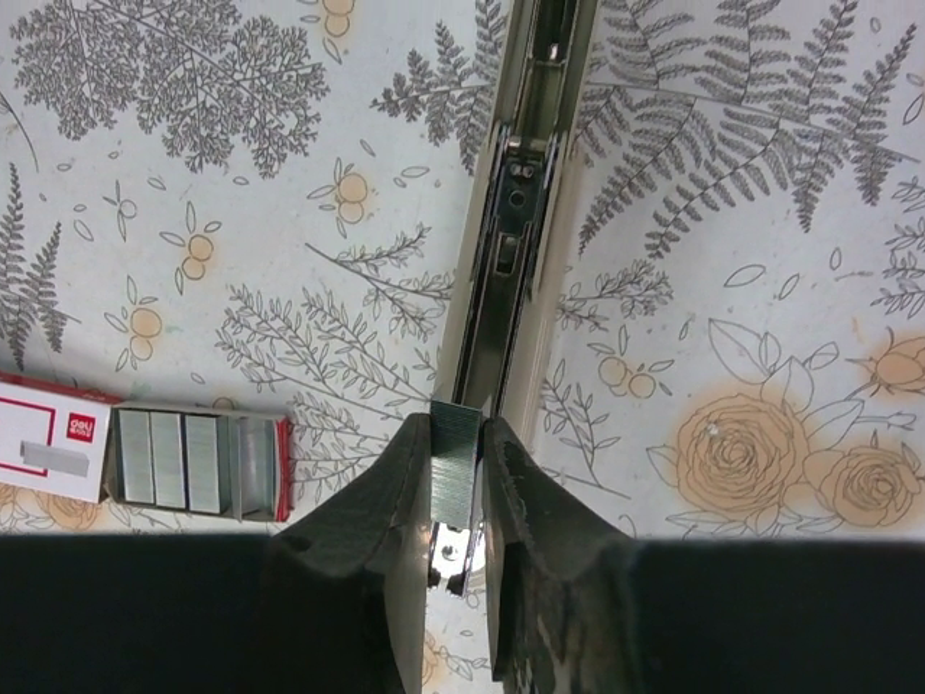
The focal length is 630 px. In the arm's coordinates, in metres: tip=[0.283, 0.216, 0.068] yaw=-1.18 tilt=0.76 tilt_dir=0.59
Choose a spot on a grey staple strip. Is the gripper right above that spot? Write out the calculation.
Grey staple strip: at (453, 418)
Where the gripper would land: (457, 431)
Gap right in the picture ≈ 0.000 m
Gap up in the picture ≈ 0.004 m
Picture right, in the arm's axes = (cos(yaw), sin(yaw)) = (cos(-1.18), sin(-1.18)) = (0.381, -0.925)
Picture up, in the arm's axes = (-sin(yaw), cos(yaw)) = (0.925, 0.381)
Move = gap right × picture right + gap up × picture up = 0.000 × (0.381, -0.925) + 0.004 × (0.925, 0.381) = (0.004, 0.002) m
Target = tip + move = (0.283, 0.216) + (0.004, 0.002) = (0.287, 0.218) m
Length of the move = √(0.004² + 0.002²) = 0.004 m
Lined up (within 0.02 m)? 0.004 < 0.02, so yes
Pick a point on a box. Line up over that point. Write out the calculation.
Box: at (23, 433)
Where the gripper would land: (457, 431)
Gap right in the picture ≈ -0.173 m
Gap up in the picture ≈ -0.019 m
Picture right, in the arm's axes = (cos(yaw), sin(yaw)) = (cos(-1.18), sin(-1.18)) = (0.381, -0.925)
Picture up, in the arm's axes = (-sin(yaw), cos(yaw)) = (0.925, 0.381)
Move = gap right × picture right + gap up × picture up = -0.173 × (0.381, -0.925) + (-0.019) × (0.925, 0.381) = (-0.083, 0.153) m
Target = tip + move = (0.283, 0.216) + (-0.083, 0.153) = (0.200, 0.369) m
Length of the move = √((-0.083)² + 0.153²) = 0.174 m
Lined up before moving (within 0.02 m)? 0.174 ≥ 0.02, so no
